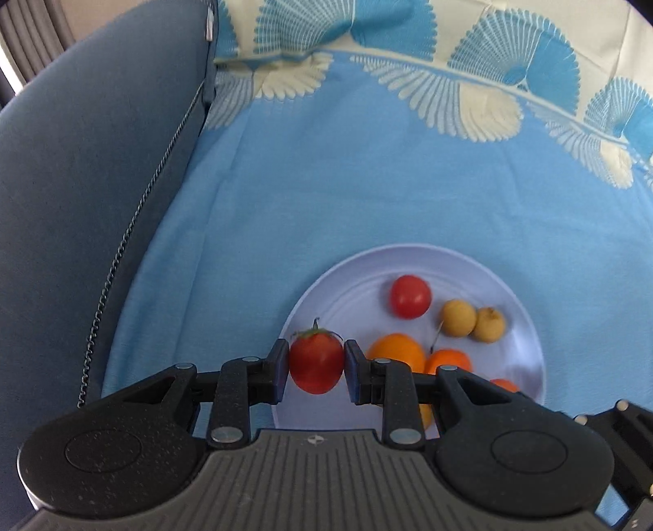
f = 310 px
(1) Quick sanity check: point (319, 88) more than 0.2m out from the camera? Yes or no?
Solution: Yes.
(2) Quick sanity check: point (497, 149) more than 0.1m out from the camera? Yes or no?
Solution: Yes.
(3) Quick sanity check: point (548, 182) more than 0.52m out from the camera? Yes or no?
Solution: No.
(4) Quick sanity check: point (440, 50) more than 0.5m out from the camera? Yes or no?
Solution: No.
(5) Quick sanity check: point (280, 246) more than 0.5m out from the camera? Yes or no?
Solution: No.
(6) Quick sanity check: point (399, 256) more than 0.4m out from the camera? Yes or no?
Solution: No.
